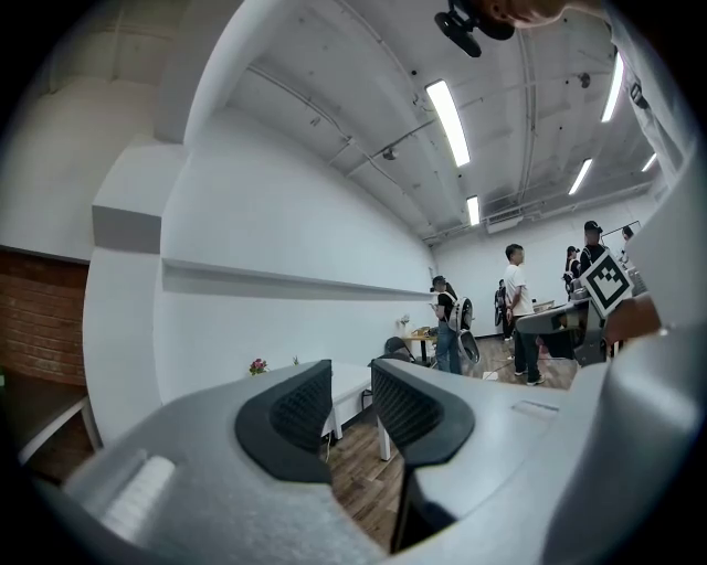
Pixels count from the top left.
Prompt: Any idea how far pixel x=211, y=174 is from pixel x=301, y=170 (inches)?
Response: 36

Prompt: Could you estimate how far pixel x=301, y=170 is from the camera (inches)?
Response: 60

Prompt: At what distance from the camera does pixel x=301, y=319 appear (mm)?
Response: 1351

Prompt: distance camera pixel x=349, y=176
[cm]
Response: 217

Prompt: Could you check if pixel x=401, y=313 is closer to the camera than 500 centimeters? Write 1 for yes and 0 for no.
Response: 1

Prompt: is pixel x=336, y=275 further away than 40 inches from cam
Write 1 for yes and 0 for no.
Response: 1

